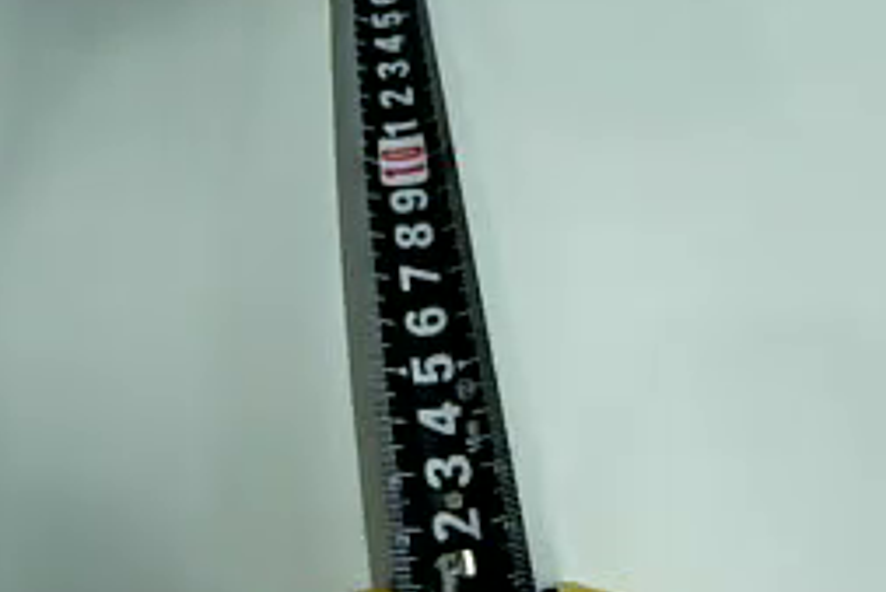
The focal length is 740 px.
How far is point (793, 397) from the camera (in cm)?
14.6
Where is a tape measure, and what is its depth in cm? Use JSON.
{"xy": [432, 418], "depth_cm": 13.5}
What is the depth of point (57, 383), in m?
0.148
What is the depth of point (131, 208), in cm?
17.5
